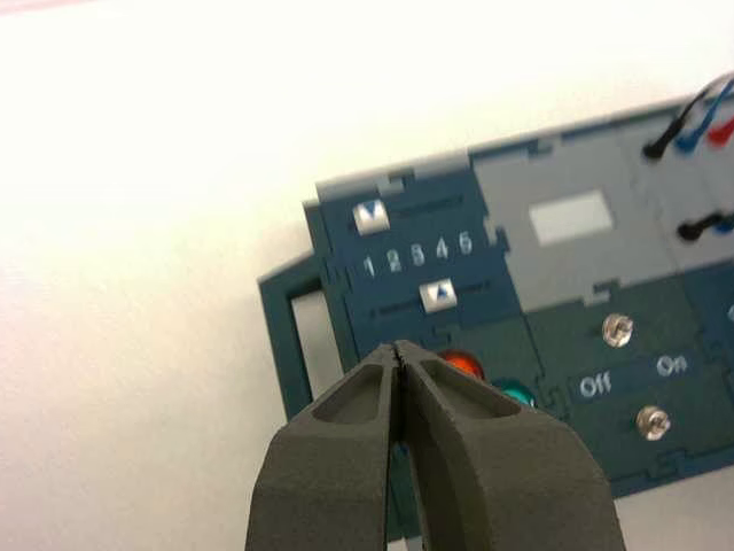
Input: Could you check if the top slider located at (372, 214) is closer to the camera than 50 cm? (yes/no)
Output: Yes.
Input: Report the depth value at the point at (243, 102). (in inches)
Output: 17 in.
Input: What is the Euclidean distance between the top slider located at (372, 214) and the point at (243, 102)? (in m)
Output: 0.20 m.
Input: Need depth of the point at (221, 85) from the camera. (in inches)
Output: 17 in.
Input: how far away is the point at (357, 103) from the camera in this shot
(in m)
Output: 0.43 m.
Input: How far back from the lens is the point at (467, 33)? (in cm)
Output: 45 cm.
